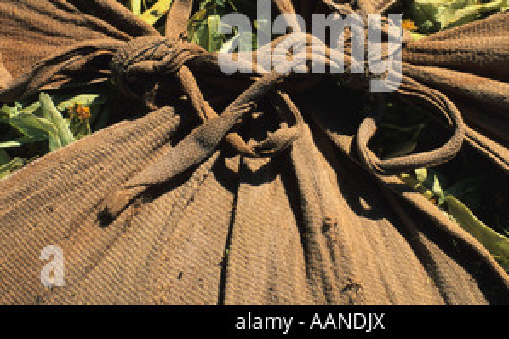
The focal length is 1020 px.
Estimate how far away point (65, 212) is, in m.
0.619
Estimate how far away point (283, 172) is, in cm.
64.8
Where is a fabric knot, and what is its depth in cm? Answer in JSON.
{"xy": [150, 67], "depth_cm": 62.6}
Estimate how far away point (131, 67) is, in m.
0.628
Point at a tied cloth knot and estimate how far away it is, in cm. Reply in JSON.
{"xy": [263, 87], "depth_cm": 62.3}
